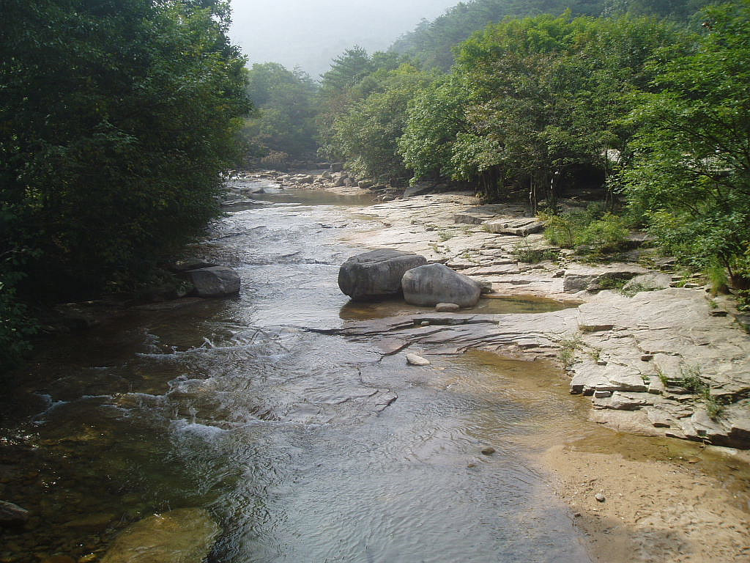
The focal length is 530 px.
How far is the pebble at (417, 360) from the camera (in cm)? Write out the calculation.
Opposite edges: (405, 358), (430, 362)
Physical span ≈ 40.8 cm
Span in pixels = √((430 - 405)² + (362 - 358)²) = 25 px
Distance from the camera = focal length · physical span / span in pixels = 530 · 40.8 / 25 = 865.0 cm
